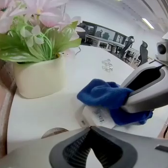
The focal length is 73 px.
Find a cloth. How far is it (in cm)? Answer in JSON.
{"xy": [106, 96], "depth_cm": 10.5}
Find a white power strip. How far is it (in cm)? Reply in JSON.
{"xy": [96, 115], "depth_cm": 11.6}
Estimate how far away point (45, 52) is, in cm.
11.7
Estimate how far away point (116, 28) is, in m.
3.008
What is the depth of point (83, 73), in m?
0.256
